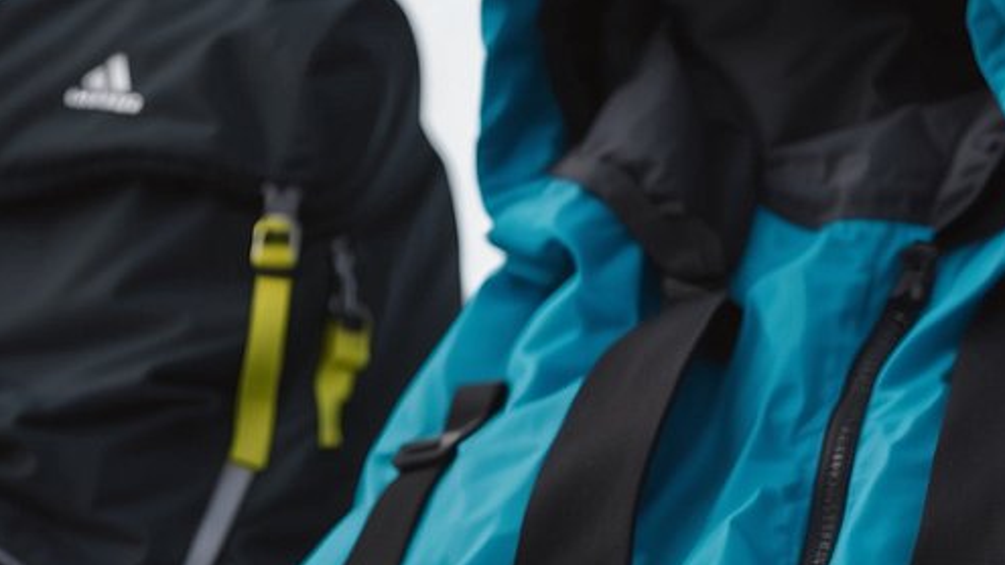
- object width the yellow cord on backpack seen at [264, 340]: 2 centimetres
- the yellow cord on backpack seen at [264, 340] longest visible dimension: 12 centimetres
